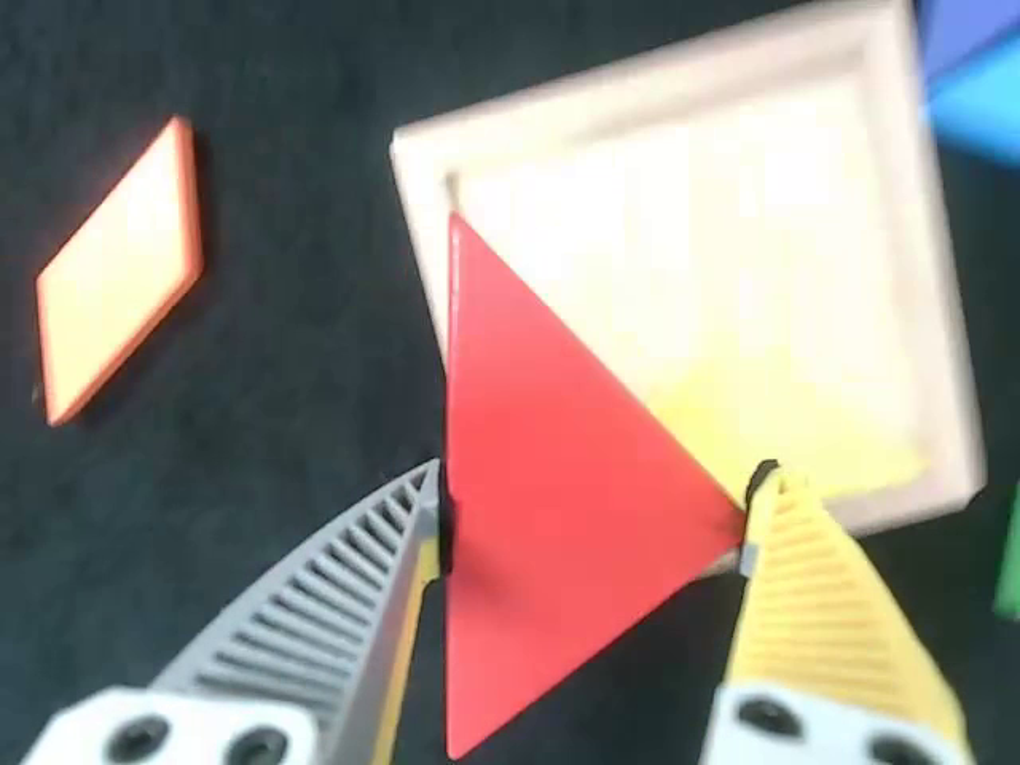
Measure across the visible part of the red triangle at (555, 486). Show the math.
Real span: about 4.4 cm
Edges: (450, 486), (716, 486)
Span in the image = 716 - 450 = 266 px
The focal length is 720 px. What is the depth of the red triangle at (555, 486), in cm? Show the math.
Depth = focal length * real span / span in the image = 720 * 4.4 / 266 = 11.9 cm
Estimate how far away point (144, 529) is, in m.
0.189
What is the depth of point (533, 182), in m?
0.177
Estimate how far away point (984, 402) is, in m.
0.190
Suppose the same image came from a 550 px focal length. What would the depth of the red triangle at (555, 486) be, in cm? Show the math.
Depth = focal length * real span / span in the image = 550 * 4.4 / 266 = 9.1 cm
